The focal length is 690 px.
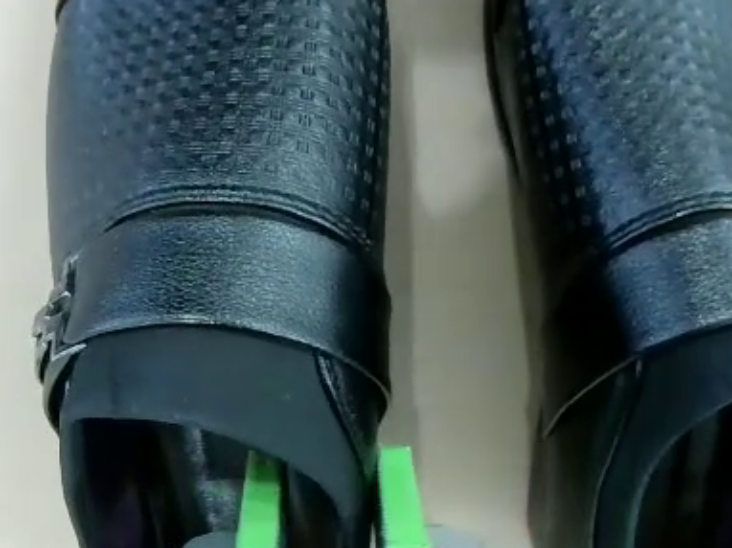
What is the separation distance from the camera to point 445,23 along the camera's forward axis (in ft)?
0.63

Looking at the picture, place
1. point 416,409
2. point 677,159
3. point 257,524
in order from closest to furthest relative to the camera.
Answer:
point 257,524 → point 677,159 → point 416,409

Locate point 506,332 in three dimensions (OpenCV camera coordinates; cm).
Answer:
(4.5, 1.8, 21.7)

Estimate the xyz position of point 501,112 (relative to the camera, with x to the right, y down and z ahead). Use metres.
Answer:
(0.039, -0.046, 0.193)

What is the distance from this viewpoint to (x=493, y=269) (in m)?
0.21

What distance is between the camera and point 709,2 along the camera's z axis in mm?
148

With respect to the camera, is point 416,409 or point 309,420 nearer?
point 309,420

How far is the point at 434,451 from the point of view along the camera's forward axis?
0.23 metres

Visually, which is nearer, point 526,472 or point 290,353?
point 290,353

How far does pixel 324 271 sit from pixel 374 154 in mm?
33

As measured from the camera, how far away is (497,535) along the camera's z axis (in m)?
0.24

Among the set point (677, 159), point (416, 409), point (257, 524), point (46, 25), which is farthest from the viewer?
point (416, 409)

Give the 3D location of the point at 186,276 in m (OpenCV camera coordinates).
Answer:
(-0.030, 0.000, 0.116)

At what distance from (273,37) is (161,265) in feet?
0.17

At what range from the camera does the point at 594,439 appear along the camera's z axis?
0.14m

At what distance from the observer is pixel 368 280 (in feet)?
0.44

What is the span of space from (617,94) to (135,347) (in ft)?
0.37

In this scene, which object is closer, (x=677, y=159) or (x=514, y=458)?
(x=677, y=159)

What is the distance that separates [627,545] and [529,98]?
0.10 m

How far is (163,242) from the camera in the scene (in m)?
0.12

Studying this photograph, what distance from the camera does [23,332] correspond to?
0.21 m

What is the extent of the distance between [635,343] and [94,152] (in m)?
0.11

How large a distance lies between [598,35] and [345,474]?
0.357 feet
